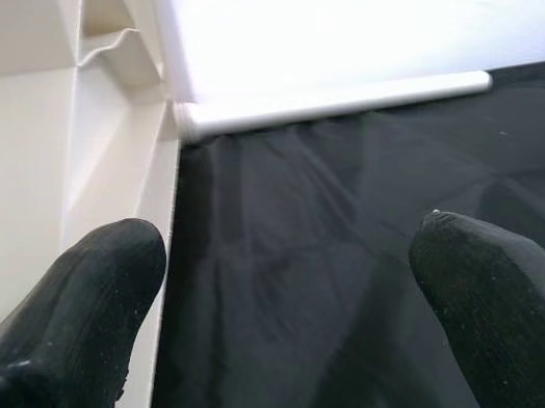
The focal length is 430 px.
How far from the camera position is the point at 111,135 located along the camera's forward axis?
0.303 meters

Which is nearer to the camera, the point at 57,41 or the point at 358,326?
the point at 57,41

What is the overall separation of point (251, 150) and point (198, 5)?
209mm

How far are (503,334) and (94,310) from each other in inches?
2.60

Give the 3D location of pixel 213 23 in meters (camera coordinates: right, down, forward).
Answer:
(-0.072, -0.223, 0.518)

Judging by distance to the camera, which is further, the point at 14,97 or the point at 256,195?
the point at 256,195

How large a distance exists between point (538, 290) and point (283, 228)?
232 mm

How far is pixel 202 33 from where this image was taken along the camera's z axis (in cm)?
52.1

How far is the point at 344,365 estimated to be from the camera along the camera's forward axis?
0.187 metres

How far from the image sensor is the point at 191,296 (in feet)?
0.782

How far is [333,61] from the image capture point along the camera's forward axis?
55.1 cm

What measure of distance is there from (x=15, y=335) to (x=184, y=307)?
17.9cm

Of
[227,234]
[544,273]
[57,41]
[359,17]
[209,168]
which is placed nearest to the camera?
[544,273]

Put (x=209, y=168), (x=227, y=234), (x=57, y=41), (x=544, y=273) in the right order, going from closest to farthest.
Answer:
1. (x=544, y=273)
2. (x=57, y=41)
3. (x=227, y=234)
4. (x=209, y=168)

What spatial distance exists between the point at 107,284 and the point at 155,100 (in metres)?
0.319

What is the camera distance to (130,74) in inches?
13.14

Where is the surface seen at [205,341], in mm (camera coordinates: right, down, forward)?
(-33, 68, 207)

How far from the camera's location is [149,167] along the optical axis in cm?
26.7

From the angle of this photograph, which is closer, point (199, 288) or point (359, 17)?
point (199, 288)

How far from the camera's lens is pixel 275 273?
249mm

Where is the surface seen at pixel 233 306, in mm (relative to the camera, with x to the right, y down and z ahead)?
(-21, 56, 228)

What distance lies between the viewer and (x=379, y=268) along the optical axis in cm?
24.4

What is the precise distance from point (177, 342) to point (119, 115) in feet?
0.632
